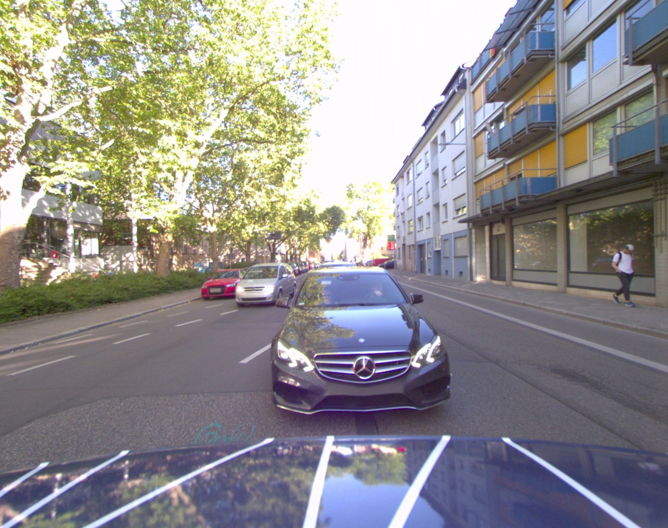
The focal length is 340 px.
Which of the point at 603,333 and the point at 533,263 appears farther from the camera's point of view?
the point at 533,263

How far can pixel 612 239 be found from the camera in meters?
16.8

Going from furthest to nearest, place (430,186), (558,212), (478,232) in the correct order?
(430,186)
(478,232)
(558,212)

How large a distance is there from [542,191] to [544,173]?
63.6 inches

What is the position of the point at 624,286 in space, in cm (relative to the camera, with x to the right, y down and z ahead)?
(815, 64, 967)

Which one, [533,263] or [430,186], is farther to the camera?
[430,186]

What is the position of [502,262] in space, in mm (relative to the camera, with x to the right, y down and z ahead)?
(8804, -50, 17981)

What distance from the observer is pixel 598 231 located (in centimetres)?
1685

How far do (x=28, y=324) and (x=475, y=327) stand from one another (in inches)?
479

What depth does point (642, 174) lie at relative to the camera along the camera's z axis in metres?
8.63

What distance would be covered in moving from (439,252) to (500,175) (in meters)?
12.8

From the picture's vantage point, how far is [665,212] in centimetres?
900

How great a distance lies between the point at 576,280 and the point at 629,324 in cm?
486

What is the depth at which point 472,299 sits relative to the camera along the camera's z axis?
14265mm

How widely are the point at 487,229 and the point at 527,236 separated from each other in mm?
2648

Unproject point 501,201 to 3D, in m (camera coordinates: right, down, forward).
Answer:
(7.23, -2.68, 14.85)

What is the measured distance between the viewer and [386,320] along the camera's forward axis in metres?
4.26

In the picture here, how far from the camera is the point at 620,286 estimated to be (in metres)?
9.78

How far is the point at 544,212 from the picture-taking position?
47.0 feet

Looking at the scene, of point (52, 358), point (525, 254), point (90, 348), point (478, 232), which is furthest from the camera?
point (478, 232)

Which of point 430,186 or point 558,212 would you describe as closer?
point 558,212

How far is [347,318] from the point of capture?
4.27m

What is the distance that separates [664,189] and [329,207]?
143 feet
